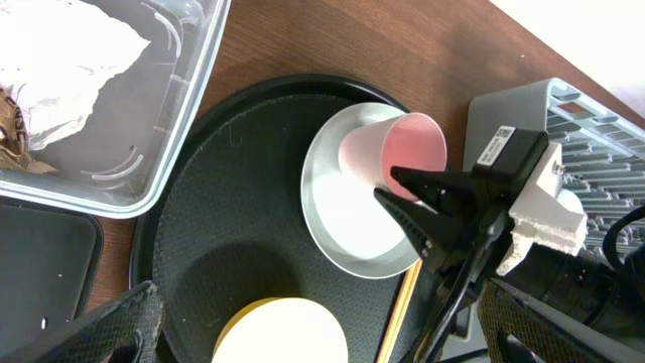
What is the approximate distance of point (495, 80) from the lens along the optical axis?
491 millimetres

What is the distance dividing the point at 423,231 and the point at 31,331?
0.934 feet

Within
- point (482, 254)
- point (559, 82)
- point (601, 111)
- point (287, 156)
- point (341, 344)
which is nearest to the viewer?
point (482, 254)

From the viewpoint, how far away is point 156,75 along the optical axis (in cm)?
27.2

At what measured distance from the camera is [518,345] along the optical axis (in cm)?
8.1

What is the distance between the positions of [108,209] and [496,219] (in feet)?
0.689

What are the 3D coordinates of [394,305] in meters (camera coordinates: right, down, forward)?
(0.081, 0.141, 0.376)

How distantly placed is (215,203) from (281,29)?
0.188 meters

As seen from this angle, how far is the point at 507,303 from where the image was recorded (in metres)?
0.082

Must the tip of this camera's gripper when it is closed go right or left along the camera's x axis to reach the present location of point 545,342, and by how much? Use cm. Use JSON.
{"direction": "right", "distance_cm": 4.8}

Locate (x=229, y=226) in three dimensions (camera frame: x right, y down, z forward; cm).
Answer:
(-8.6, 4.0, 29.7)

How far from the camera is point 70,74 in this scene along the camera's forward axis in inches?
8.86

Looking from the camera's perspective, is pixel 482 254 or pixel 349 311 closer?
pixel 482 254

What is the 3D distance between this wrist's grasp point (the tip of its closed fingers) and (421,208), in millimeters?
164

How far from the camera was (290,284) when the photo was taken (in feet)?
1.053

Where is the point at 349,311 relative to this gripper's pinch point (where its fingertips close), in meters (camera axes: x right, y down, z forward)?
(0.028, 0.104, 0.253)

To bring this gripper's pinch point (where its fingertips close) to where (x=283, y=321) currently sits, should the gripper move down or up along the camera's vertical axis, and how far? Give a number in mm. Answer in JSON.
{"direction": "down", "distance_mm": 79}

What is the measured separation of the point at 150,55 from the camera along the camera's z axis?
0.270 metres

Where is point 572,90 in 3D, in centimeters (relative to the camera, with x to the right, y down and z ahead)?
(30.6, -11.3, 39.8)

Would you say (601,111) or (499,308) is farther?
(601,111)

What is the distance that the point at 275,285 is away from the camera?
12.35 inches

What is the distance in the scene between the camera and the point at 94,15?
0.230 metres

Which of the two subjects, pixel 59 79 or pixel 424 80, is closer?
pixel 59 79

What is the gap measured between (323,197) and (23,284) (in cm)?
24.4

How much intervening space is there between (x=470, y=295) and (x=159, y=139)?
25.9cm

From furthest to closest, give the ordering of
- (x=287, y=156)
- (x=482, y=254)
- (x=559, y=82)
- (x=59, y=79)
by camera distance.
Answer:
(x=559, y=82)
(x=287, y=156)
(x=59, y=79)
(x=482, y=254)

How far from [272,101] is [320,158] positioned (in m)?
0.075
